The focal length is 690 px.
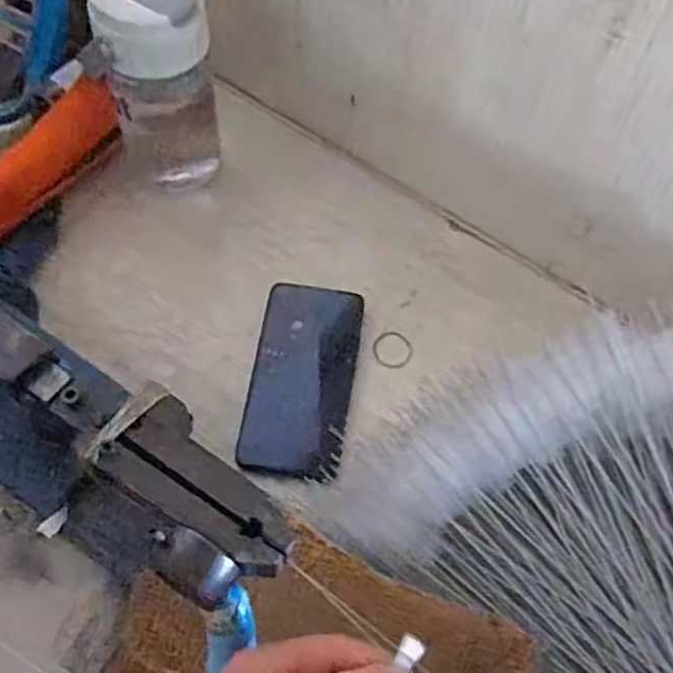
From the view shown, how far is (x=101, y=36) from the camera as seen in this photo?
1.728ft

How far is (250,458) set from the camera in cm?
49.6

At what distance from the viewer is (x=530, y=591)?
0.406m

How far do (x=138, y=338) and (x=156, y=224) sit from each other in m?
0.108

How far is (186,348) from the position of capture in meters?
0.549

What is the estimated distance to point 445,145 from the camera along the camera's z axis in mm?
594

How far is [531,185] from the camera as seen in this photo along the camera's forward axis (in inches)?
22.17

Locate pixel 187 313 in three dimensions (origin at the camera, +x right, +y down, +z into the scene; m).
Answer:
(-0.120, -0.013, 0.566)

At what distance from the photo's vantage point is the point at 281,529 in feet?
1.044

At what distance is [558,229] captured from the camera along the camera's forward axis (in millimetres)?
567

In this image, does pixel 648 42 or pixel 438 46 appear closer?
pixel 648 42

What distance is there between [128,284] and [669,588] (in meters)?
0.456

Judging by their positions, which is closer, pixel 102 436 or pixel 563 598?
pixel 102 436

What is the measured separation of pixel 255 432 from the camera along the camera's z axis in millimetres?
508

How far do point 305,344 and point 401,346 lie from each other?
0.077 m

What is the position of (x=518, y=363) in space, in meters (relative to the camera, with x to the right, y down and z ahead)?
(0.114, 0.021, 0.443)

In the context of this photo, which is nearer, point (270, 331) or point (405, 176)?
point (270, 331)

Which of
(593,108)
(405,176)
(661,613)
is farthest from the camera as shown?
(405,176)

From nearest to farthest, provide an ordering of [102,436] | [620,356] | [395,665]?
1. [395,665]
2. [102,436]
3. [620,356]

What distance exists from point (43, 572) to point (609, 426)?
1.264 ft

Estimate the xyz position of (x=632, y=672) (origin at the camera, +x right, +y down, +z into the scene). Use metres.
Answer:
(0.179, 0.204, 0.388)

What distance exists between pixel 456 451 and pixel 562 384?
0.260 feet

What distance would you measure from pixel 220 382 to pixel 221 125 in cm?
23.0
